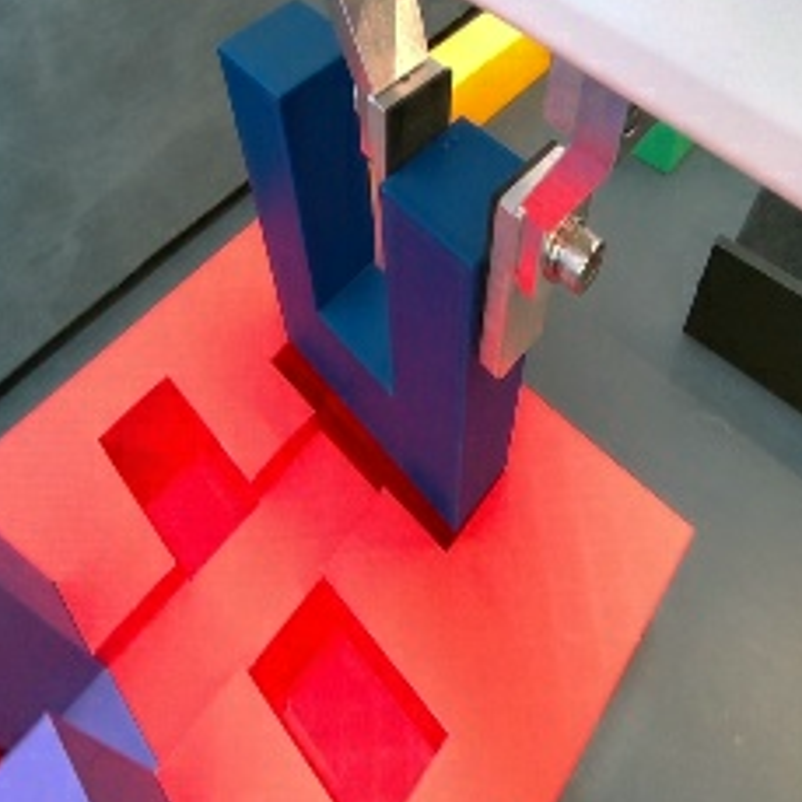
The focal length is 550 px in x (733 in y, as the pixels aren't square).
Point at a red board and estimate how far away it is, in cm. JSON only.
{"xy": [495, 660], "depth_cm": 17.8}
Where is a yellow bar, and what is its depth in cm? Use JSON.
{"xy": [492, 61], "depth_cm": 38.2}
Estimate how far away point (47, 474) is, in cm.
21.9
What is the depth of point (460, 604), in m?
0.187
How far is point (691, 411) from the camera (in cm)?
28.0
